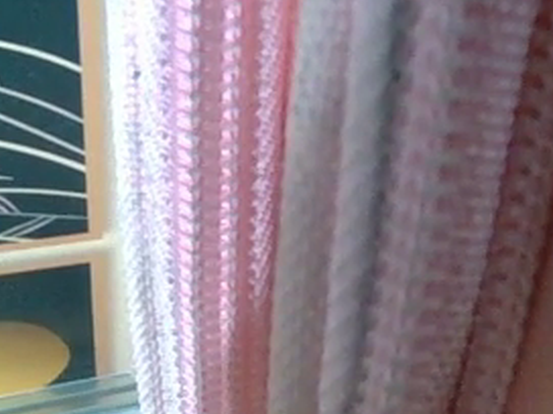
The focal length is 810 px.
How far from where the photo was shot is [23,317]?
733mm

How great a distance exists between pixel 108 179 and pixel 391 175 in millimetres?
576

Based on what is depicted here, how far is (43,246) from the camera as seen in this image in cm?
66.3

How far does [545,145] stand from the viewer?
6.2cm

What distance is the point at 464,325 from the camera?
6.2 centimetres

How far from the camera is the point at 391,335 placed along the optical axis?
0.06 metres

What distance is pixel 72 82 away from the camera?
21.12 inches

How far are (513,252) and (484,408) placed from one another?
13mm

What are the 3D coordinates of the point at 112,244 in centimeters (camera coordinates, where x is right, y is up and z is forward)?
(-13.7, -3.2, 68.4)

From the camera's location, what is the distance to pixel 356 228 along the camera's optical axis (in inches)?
2.40

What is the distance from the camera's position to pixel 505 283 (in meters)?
0.06

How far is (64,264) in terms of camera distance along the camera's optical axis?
2.253 feet

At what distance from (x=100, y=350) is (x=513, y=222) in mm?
789

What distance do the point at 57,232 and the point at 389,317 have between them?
618 millimetres

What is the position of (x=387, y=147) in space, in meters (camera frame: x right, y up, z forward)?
(0.008, 0.004, 0.059)

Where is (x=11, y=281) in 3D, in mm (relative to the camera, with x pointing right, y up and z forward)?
(-222, -63, 686)
